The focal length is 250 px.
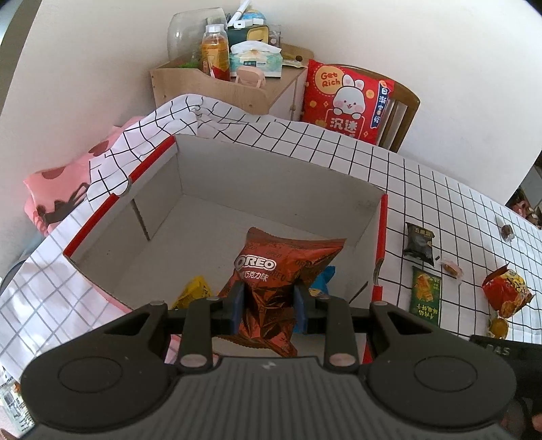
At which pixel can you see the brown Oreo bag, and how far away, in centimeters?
(283, 274), 12.9 centimeters

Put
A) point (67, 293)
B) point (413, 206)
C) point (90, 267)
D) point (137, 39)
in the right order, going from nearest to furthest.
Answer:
point (90, 267), point (67, 293), point (413, 206), point (137, 39)

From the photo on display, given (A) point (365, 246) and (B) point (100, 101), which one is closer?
(A) point (365, 246)

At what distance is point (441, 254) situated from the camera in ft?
1.125

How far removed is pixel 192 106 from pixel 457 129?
3.678 feet

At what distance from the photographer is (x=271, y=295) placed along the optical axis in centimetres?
12.2

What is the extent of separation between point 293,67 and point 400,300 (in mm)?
812

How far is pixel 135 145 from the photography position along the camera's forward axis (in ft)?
1.401

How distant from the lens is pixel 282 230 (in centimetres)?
34.9

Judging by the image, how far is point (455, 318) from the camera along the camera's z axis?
274 millimetres

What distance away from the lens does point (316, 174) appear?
0.284 m

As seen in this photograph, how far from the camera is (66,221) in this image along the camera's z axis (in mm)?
289

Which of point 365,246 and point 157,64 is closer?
point 365,246

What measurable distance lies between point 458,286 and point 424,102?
925 millimetres

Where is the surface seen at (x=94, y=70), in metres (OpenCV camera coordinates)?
(-0.384, -0.341, 0.377)

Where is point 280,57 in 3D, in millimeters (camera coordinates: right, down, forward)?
(34, -490, 621)

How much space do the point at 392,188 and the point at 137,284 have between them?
44.6 centimetres

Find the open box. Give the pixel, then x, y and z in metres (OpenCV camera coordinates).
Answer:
(281,176), at (0.016, -0.060, 0.302)

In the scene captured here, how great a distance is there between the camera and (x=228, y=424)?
39 millimetres
